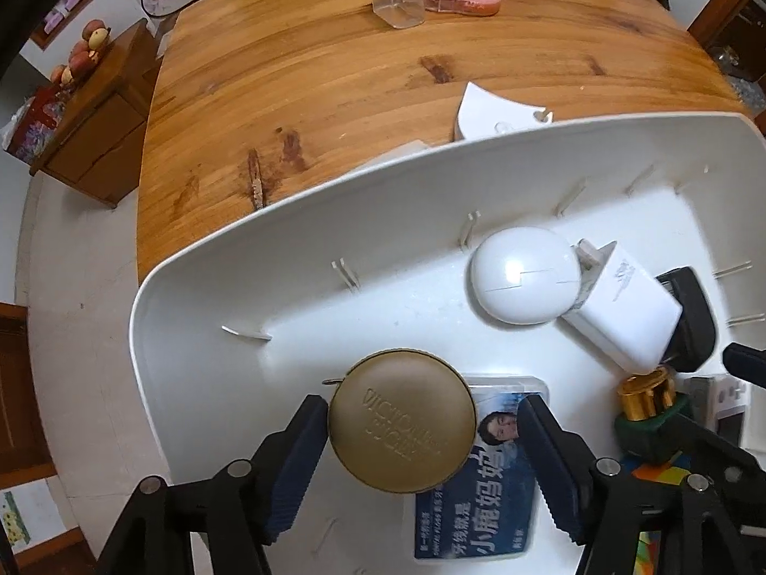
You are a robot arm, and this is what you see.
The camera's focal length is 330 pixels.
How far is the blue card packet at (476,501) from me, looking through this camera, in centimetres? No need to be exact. 12 centimetres
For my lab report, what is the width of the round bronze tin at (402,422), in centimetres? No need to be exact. 5 centimetres
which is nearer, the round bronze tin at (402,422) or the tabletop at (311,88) The round bronze tin
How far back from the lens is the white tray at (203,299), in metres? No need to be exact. 0.10 metres
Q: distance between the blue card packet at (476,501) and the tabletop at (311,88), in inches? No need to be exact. 10 inches
